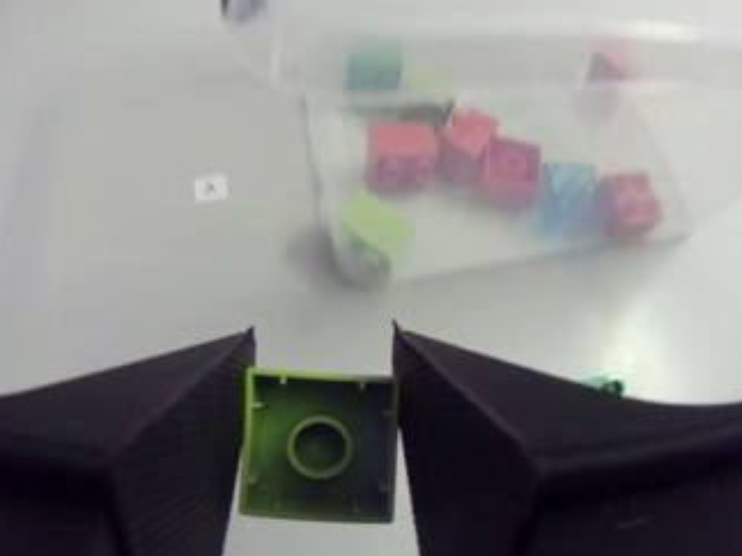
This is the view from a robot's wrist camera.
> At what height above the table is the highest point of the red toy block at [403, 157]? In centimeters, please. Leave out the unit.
12.8
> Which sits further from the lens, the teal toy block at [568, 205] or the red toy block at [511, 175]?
teal toy block
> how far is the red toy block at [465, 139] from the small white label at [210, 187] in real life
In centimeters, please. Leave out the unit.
17.3
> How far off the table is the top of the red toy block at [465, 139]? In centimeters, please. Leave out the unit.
13.1
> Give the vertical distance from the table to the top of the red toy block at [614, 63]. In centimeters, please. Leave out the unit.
17.2
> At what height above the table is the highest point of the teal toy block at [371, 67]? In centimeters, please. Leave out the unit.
17.3
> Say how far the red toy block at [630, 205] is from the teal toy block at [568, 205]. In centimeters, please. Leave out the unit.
4.0
